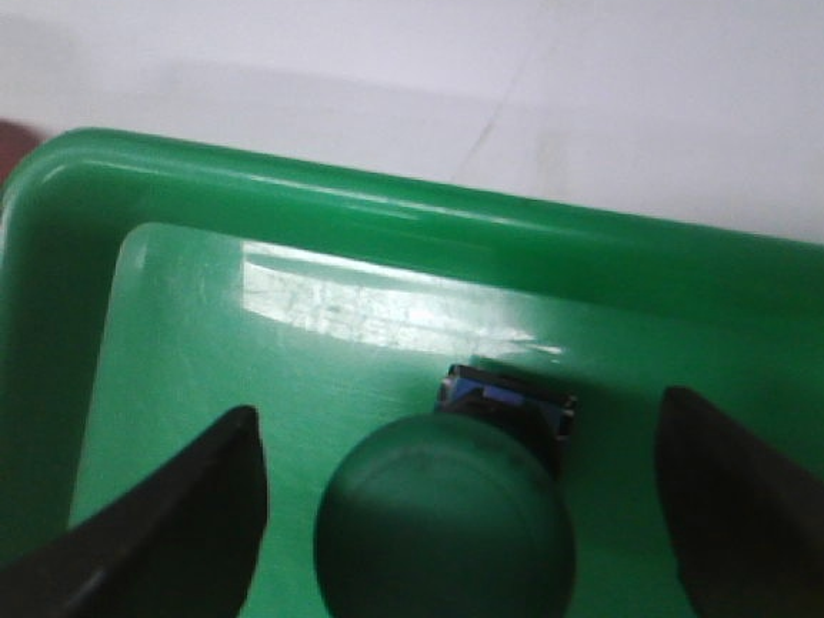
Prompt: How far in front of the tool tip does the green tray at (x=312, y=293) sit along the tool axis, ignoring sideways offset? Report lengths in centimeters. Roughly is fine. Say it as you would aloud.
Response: eight centimetres

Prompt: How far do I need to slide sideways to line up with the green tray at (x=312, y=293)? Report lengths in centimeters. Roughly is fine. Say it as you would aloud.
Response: left: four centimetres

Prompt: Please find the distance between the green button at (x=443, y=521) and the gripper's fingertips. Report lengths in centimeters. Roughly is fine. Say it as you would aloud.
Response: two centimetres

